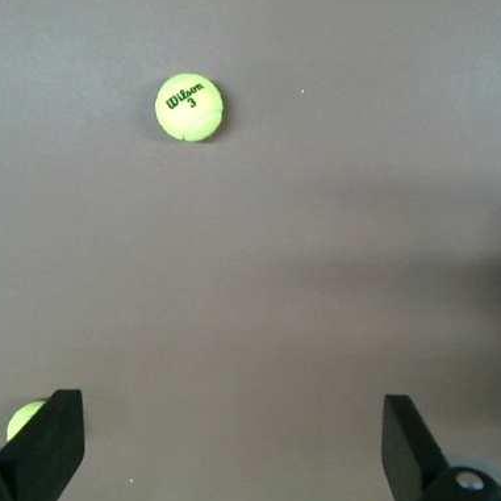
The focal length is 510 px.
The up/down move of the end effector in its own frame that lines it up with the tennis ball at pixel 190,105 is 15.5 centimetres up.
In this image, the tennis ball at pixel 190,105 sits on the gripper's left.
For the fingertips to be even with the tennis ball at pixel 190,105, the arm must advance 35.4 centimetres.
